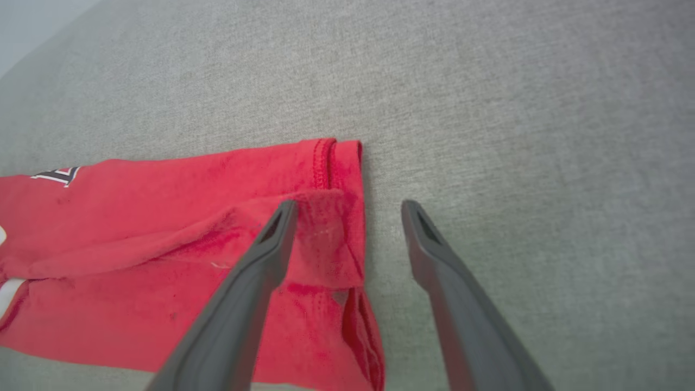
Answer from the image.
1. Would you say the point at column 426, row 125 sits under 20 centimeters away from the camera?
yes
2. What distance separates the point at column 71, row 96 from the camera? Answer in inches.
10.3 inches
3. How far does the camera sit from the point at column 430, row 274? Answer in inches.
3.1 inches
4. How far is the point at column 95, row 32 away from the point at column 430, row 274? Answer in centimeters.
44.7 centimeters
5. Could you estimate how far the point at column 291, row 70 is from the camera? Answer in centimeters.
16.9 centimeters
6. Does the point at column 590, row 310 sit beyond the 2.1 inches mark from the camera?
yes
